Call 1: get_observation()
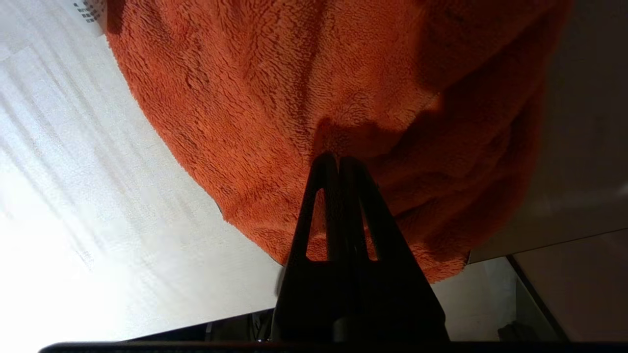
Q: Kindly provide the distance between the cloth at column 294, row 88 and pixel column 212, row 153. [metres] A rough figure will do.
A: 0.06
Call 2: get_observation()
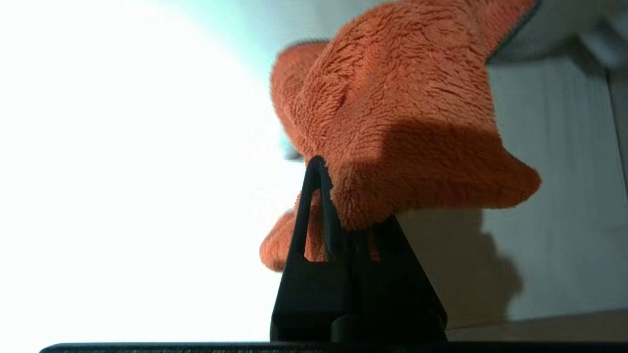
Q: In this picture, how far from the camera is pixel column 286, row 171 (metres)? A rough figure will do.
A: 0.30
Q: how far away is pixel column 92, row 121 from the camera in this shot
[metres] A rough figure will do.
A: 0.31
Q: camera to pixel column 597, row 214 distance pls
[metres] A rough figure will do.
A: 0.28
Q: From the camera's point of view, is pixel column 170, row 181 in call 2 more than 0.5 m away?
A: No
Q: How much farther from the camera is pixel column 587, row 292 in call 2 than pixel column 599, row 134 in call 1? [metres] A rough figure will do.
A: 0.12
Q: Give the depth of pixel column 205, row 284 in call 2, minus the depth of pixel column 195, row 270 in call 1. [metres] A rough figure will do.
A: 0.07
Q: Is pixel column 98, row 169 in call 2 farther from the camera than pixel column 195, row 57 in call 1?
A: Yes
